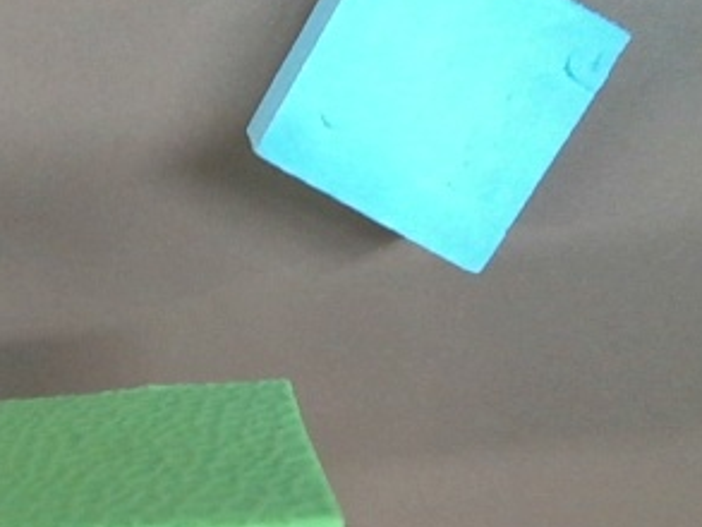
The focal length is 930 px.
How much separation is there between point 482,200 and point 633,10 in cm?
9.3

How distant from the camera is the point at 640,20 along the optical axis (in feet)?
0.887

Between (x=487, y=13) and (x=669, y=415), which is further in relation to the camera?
(x=669, y=415)

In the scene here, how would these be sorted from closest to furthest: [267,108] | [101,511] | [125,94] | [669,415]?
1. [101,511]
2. [267,108]
3. [125,94]
4. [669,415]

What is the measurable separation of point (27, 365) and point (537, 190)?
0.517 ft

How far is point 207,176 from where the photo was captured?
0.859ft

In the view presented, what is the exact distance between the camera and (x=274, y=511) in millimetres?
109

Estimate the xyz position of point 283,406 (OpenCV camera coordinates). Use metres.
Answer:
(-0.011, 0.023, 0.153)

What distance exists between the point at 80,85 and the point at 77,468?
0.154 meters

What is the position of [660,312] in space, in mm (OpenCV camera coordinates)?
(89, 15, 291)

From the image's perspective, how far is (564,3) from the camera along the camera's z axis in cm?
20.6

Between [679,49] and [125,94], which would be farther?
[679,49]

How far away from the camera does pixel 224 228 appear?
266 mm

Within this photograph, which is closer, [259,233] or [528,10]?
[528,10]

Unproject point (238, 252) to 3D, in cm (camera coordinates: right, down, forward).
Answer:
(-3.3, -0.3, 26.8)

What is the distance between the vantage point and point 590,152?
0.908ft

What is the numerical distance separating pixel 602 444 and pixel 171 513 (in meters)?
0.215

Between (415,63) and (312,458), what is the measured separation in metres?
0.106

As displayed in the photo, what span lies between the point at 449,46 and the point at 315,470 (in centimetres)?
11.3

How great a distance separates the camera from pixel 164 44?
252 mm

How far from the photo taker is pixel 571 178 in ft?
0.911

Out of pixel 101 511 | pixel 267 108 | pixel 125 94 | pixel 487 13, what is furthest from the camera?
pixel 125 94

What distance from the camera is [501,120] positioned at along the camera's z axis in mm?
209
